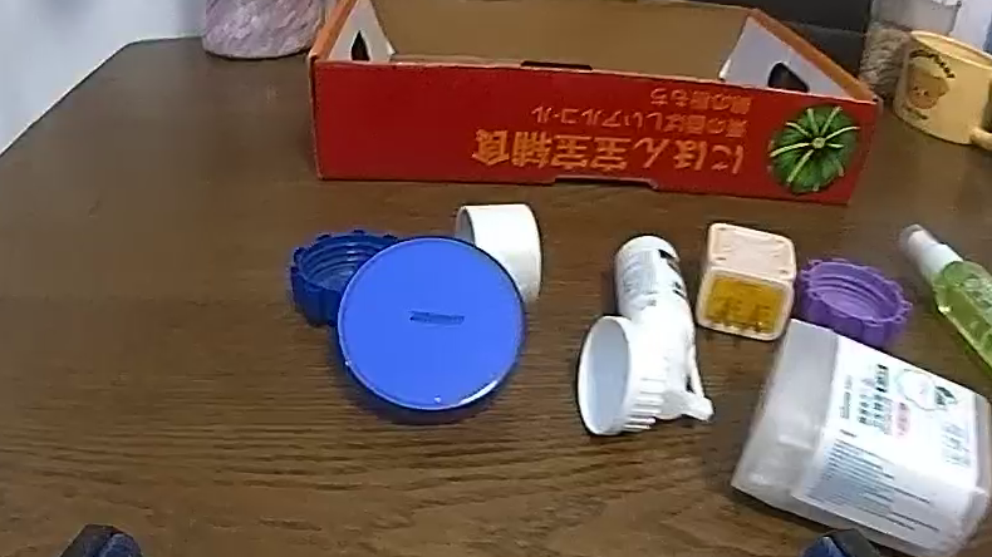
Looking at the picture, what's the actual width of the blue lid at [428, 328]? Tell me briefly. In reality, the blue lid at [428, 328] is 2.5 inches wide.
Looking at this photo, what's the depth of the cardboard box at [428, 84]? Answer in a sentence. The estimated depth of the cardboard box at [428, 84] from the camera is 15.2 inches.
how far apart the cardboard box at [428, 84] and the blue lid at [428, 328]
Answer in a sentence. The direct distance between the cardboard box at [428, 84] and the blue lid at [428, 328] works out to 6.8 inches.
